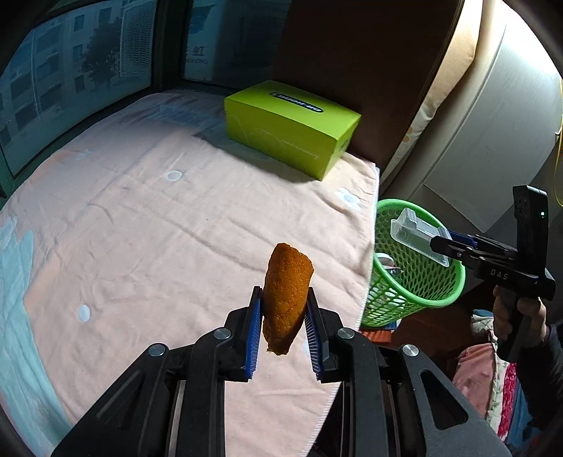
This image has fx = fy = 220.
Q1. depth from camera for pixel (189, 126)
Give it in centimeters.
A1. 38.7 cm

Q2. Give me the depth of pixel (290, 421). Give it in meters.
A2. 0.142 m

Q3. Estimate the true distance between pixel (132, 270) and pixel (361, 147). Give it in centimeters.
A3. 46.5 cm

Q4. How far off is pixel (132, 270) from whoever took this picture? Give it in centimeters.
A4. 19.6 cm

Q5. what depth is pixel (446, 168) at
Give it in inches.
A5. 20.5 in

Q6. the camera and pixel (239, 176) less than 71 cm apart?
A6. yes

